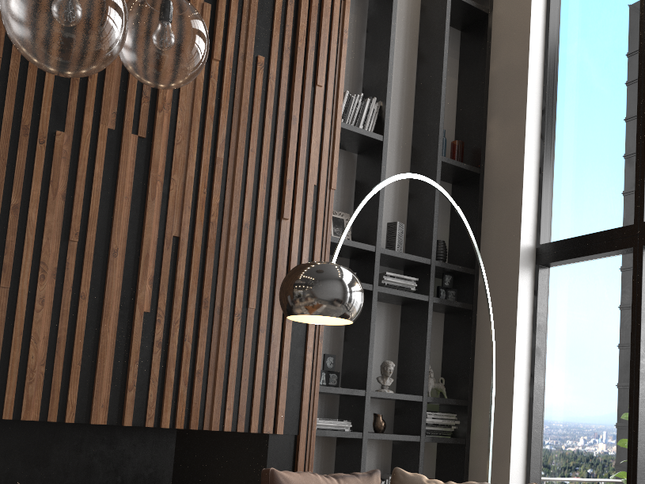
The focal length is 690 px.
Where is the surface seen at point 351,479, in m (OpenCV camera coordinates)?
(0.14, 1.16, 3.27)

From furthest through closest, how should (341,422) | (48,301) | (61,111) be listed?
(341,422)
(61,111)
(48,301)

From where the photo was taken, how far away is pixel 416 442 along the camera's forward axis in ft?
16.1

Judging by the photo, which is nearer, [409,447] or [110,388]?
[110,388]

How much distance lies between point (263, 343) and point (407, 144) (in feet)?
7.55

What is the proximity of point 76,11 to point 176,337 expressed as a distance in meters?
2.73

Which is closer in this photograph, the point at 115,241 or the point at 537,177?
the point at 115,241

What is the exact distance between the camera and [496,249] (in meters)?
5.32

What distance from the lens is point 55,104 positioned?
3839 mm

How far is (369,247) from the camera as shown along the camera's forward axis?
4.93 meters

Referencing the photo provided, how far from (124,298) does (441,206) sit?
2908mm

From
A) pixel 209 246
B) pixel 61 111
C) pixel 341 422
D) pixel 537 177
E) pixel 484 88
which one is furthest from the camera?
pixel 484 88

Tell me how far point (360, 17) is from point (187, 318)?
9.65 ft

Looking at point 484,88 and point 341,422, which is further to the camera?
point 484,88

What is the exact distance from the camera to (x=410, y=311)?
5289 mm

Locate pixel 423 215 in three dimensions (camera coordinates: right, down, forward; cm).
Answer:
(78, -19, 539)

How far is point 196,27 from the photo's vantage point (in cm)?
185

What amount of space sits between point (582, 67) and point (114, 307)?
381 cm

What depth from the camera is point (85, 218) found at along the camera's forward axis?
3.80 m

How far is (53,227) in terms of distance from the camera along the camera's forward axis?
3684 mm

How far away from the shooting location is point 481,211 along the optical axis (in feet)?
18.2

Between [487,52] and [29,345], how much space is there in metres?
4.20

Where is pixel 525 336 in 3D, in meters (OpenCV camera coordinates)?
(1.48, 0.69, 4.99)
